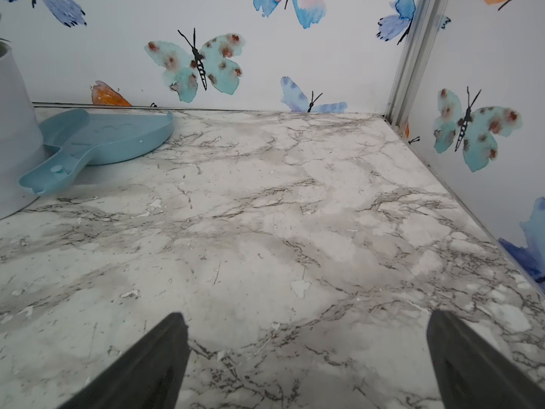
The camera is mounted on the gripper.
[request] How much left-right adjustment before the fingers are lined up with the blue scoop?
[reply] Left 27.8 cm.
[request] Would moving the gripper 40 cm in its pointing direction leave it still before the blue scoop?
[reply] Nope.
